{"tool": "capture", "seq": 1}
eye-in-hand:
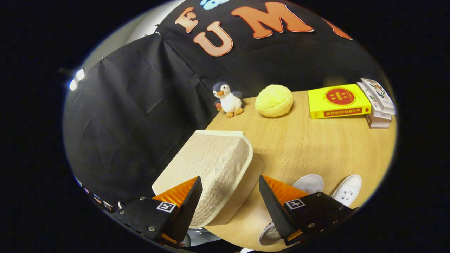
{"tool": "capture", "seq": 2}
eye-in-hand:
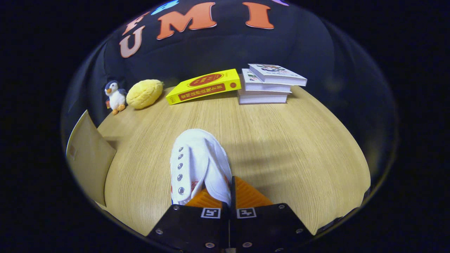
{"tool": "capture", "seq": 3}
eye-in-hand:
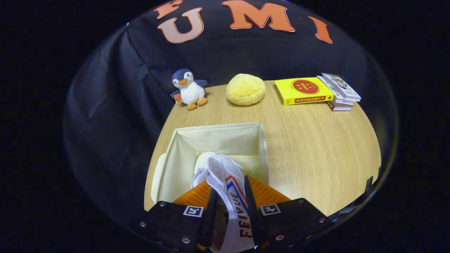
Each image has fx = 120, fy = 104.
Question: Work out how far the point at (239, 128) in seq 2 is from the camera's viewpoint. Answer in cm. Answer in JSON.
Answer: {"answer_cm": 27.2}

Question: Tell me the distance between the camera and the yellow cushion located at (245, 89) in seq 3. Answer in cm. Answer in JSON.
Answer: {"answer_cm": 41.1}

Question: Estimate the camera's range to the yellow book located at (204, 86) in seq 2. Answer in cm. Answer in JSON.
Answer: {"answer_cm": 35.0}

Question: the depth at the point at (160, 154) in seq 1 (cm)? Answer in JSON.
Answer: {"answer_cm": 84.2}

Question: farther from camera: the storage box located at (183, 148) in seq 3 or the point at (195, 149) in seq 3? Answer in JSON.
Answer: {"answer": "point at (195, 149) in seq 3"}

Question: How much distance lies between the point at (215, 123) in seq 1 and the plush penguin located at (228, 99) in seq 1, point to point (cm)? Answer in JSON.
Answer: {"answer_cm": 19.5}

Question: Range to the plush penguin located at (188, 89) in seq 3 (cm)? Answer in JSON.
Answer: {"answer_cm": 48.0}

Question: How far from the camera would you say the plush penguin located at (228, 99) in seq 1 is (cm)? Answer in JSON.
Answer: {"answer_cm": 61.6}

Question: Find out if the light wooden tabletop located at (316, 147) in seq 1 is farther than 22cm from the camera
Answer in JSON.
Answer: {"answer": true}

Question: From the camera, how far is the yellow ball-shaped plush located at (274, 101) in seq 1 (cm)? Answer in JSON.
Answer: {"answer_cm": 42.1}

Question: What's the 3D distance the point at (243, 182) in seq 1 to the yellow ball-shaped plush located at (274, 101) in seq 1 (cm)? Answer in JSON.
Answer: {"answer_cm": 35.7}

